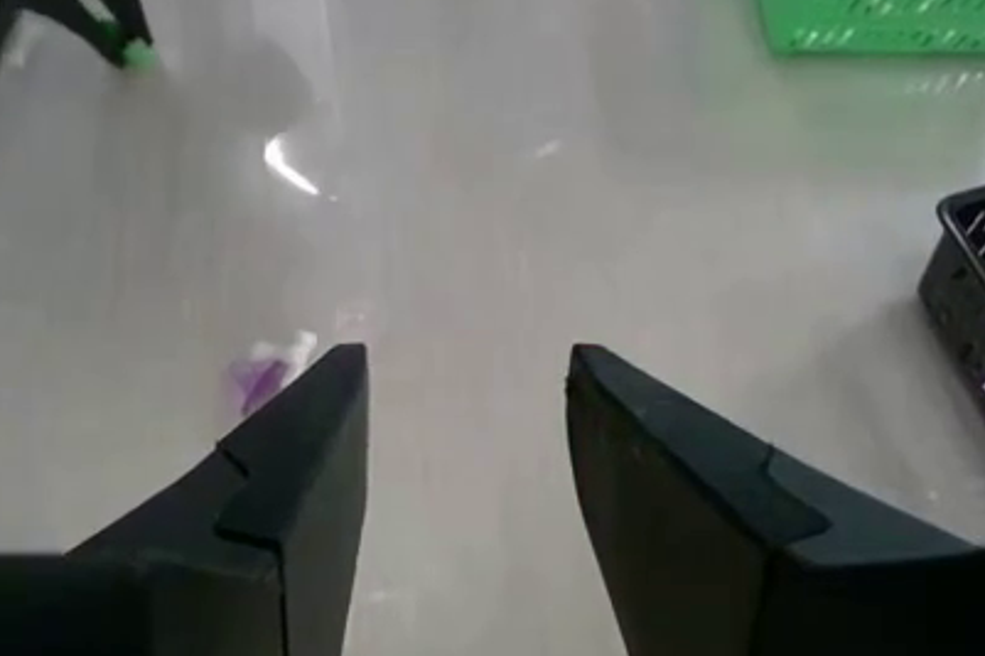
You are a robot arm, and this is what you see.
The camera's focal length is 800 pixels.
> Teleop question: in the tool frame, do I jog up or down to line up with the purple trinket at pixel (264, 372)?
Down
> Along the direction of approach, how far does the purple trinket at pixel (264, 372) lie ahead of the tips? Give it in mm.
~172 mm
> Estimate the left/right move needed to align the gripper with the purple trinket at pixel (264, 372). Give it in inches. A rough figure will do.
Left by 3 in
